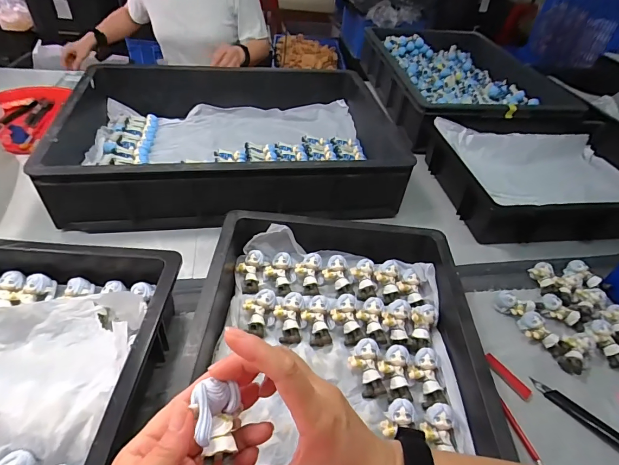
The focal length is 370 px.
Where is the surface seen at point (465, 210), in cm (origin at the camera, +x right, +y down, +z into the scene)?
(27.8, -3.9, 66.1)

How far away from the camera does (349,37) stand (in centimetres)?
200.7

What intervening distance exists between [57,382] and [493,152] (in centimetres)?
81.3

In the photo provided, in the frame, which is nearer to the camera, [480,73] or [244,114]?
[244,114]

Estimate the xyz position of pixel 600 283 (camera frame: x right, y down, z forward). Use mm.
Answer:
(421, 73, 538)

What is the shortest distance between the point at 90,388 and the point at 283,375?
250mm

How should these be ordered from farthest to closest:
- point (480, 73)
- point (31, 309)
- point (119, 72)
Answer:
point (480, 73), point (119, 72), point (31, 309)

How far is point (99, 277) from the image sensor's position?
1.536ft

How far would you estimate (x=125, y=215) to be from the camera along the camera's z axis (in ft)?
1.908

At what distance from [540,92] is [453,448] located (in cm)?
85.9

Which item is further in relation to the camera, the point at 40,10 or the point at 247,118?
the point at 40,10

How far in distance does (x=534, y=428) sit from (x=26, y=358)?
56.1 cm

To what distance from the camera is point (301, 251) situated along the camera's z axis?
550mm

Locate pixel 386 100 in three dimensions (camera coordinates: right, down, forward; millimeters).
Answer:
(209, -358, 1008)

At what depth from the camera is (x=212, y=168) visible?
560 mm

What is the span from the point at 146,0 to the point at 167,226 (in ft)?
3.006

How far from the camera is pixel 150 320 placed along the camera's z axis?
38.5cm

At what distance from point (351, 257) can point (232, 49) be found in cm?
74.2

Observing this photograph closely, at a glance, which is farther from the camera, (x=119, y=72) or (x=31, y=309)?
(x=119, y=72)

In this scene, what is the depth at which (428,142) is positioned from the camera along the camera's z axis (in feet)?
2.589

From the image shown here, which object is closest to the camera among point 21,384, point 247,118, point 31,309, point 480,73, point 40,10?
point 21,384

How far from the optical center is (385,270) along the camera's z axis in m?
0.525

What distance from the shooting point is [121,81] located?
2.520ft
